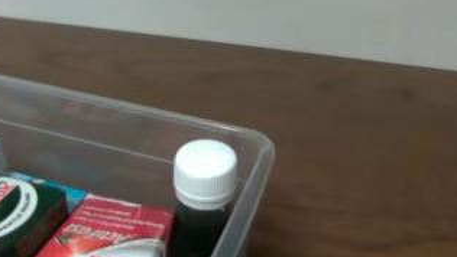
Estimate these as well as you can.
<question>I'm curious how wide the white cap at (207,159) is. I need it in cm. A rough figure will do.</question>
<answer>3</answer>
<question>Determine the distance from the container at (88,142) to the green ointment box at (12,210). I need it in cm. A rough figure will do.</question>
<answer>7</answer>
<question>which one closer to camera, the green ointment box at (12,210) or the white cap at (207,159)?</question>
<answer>white cap</answer>
